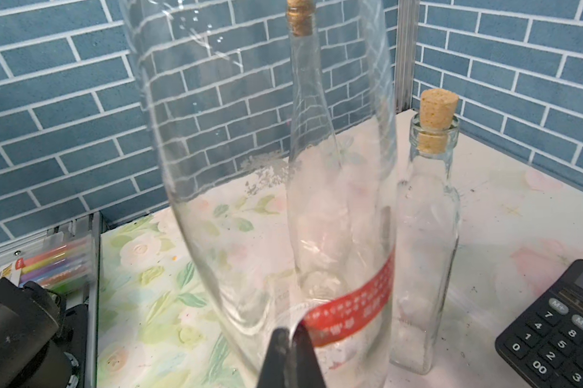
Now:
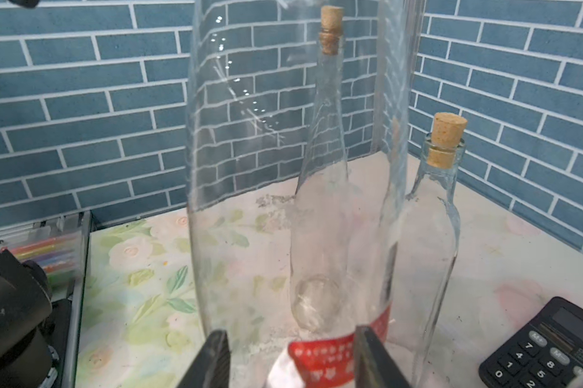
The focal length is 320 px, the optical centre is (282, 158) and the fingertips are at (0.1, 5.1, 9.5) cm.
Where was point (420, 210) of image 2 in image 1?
[413, 197]
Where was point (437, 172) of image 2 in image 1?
[429, 156]
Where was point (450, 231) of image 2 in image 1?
[450, 213]
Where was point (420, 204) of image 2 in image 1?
[413, 191]
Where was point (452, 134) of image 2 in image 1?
[442, 115]
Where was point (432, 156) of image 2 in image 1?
[422, 141]
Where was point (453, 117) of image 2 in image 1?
[442, 94]
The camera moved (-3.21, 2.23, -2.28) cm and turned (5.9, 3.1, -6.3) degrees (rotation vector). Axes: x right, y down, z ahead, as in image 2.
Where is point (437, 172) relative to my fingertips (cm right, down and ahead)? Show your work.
In image 1: (429, 156)
Lens distortion: small
Corrected for the turn = (429, 156) rotated by (-5.9, -3.1, 6.3) degrees = (407, 204)
Parallax in y = 204 - 172 = 32 px
Pixels from centre = 204 - 158 = 46 px
Depth = (focal length × move down - pixels from centre × move ahead) / parallax = (320 × 2.23 - 46 × (-2.28)) / 32 = (713.6 - (-104.88)) / 32 = 818.48 / 32 = 25.6 cm
Right of the camera = (x - centre x) × depth / focal length = (437 - 282) × 25.6 / 320 = 12.4 cm
Down from the camera = (y - centre y) × depth / focal length = (172 - 158) × 25.6 / 320 = 1.1 cm
From the fingertips = (right, down, depth) - fingertips = (12.4, 1.1, 25.6) - (0.1, 5.1, 9.5) = (12.3, -4.0, 16.1) cm
Between the fingers? no
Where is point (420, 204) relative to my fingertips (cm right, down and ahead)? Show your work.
In image 1: (413, 191)
Lens distortion: small
Corrected for the turn = (413, 191) rotated by (-5.9, -3.1, 6.3) degrees = (389, 237)
Parallax in y = 237 - 204 = 33 px
Pixels from centre = 237 - 158 = 79 px
Depth = (focal length × move down - pixels from centre × move ahead) / parallax = (320 × 2.23 - 79 × (-2.28)) / 33 = (713.6 - (-180.12)) / 33 = 893.72 / 33 = 27.1 cm
Right of the camera ≈ 11.6 cm
Down from the camera ≈ 3.6 cm
From the fingertips = (right, down, depth) - fingertips = (11.6, 3.6, 27.1) - (0.1, 5.1, 9.5) = (11.5, -1.5, 17.6) cm
Between the fingers? no
